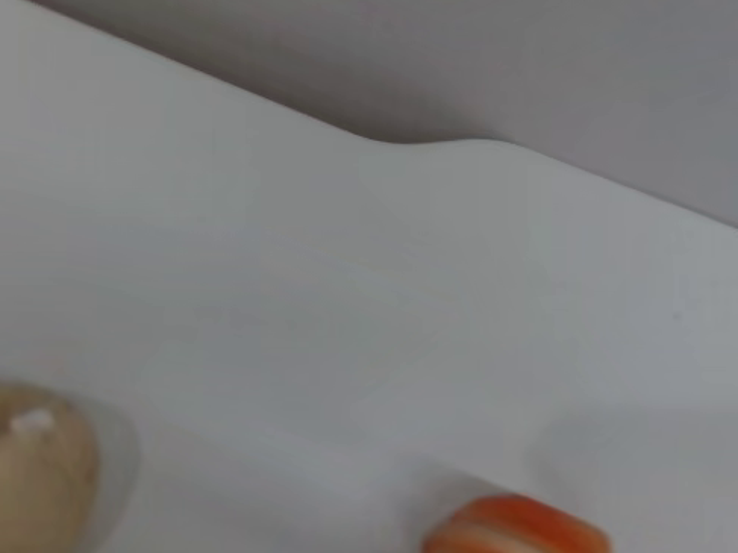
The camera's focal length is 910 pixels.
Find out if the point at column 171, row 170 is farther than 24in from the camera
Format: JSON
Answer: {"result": false}
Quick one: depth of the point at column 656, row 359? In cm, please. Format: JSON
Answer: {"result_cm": 32.7}
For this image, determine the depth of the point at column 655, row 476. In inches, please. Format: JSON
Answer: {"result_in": 12.0}
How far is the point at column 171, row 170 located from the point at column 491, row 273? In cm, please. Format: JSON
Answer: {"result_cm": 12.5}
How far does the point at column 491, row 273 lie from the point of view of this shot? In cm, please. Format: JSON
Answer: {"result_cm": 33.7}
